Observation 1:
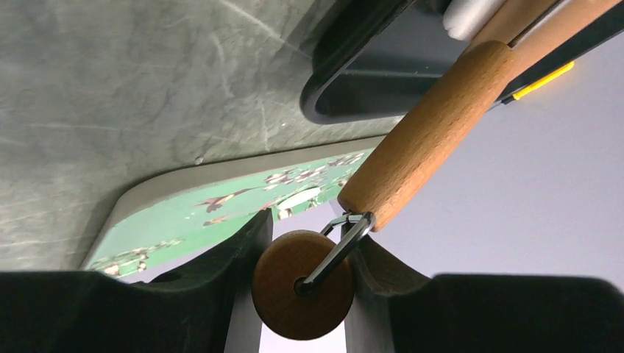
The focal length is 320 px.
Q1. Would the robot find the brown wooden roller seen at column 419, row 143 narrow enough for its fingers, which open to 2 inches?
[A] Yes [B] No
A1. A

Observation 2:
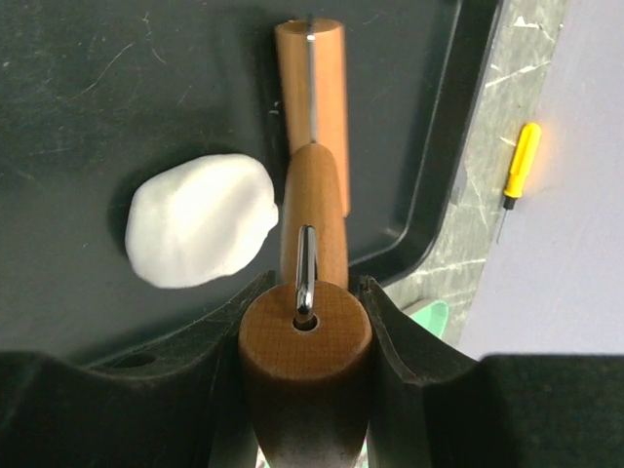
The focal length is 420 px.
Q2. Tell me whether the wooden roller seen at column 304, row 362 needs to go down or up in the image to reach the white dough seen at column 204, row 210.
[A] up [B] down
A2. A

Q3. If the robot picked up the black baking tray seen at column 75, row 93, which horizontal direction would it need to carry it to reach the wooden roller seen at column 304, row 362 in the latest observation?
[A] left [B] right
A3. B

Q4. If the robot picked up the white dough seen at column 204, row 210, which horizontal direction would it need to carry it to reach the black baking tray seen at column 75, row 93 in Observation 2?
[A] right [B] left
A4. B

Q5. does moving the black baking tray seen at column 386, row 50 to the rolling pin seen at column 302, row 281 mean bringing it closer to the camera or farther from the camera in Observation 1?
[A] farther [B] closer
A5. B

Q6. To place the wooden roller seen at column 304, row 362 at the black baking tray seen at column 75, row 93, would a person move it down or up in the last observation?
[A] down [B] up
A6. B

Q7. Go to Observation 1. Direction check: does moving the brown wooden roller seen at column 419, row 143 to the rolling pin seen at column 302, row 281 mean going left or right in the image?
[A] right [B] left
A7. B

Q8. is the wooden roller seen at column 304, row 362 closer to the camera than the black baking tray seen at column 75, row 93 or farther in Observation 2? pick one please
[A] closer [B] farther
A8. A

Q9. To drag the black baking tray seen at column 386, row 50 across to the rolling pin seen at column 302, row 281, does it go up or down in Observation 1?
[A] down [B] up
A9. A

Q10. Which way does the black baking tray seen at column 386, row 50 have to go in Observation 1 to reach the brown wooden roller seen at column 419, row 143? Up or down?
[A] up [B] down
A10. B

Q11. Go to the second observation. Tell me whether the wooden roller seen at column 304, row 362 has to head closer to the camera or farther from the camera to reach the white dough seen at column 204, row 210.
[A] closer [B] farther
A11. B

